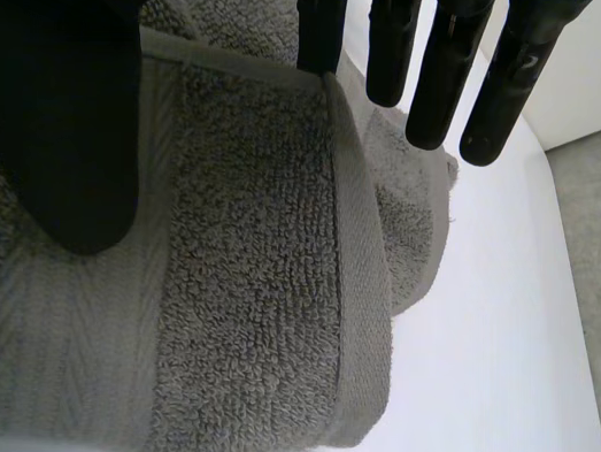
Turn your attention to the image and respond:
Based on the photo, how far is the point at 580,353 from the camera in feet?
1.820

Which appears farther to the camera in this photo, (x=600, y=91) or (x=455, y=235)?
(x=600, y=91)

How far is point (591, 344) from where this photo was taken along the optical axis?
58.3 centimetres

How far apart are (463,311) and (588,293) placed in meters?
0.410

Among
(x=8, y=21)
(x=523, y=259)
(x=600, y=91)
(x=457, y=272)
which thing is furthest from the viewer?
(x=600, y=91)

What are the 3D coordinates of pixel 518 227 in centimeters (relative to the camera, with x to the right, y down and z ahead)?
(24.9, 0.1, 50.8)

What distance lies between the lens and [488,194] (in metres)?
0.456

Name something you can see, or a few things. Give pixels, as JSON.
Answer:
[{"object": "hem", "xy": [362, 295]}]

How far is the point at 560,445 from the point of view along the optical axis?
1.319ft

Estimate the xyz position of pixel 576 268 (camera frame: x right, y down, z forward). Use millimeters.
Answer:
(405, 62, 649)

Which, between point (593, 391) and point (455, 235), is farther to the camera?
point (593, 391)

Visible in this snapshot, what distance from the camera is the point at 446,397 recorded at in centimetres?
26.9

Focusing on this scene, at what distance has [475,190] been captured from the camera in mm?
428

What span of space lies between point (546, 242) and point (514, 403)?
306 mm

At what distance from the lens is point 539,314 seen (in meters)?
0.468

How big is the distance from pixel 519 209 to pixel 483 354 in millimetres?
262

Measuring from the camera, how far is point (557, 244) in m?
0.635

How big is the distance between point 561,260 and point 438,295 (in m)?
0.422
